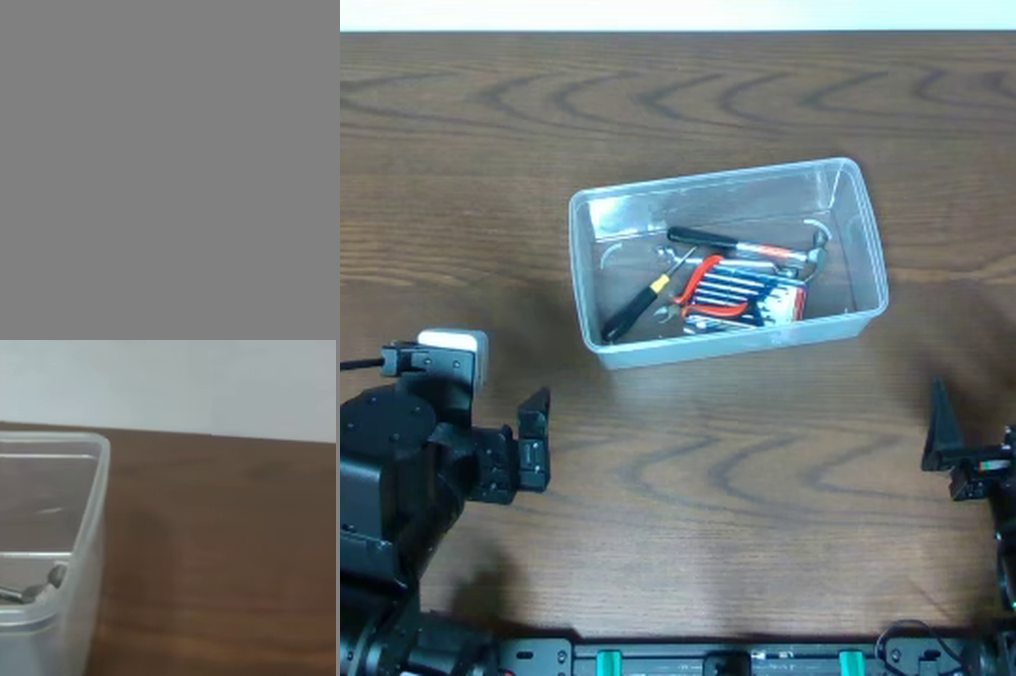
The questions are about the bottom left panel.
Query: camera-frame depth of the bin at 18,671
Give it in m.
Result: around 0.241 m
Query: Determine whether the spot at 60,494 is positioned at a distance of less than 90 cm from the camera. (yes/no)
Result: yes
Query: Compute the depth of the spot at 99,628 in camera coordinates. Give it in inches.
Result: around 13.7 in
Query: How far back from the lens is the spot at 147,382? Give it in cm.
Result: around 58.7 cm
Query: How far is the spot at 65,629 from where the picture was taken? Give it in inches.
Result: around 9.3 in
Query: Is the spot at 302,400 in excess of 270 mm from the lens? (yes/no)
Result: yes
